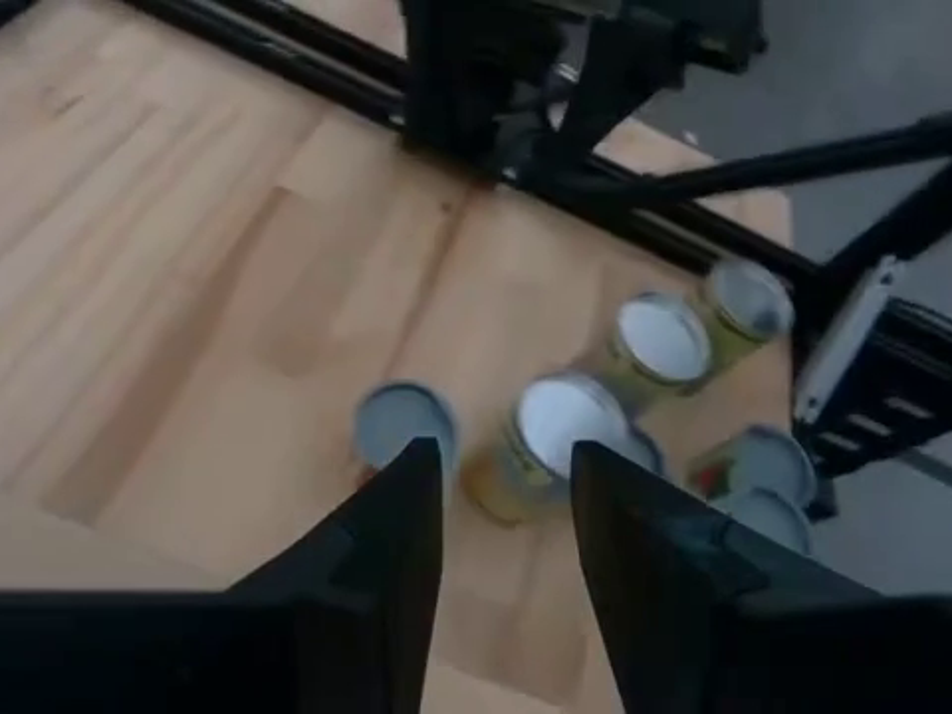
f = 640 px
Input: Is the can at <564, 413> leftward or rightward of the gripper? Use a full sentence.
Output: With respect to the fingers, the can at <564, 413> is located on the right.
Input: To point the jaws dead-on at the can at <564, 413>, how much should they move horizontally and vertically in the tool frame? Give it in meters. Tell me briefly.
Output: Move 0.051 meters right and 0.098 meters down.
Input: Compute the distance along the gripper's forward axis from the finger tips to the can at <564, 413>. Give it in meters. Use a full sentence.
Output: The forward offset of the can at <564, 413> from the gripper's fingertips along the gripper's pointing direction is 0.240 meters.
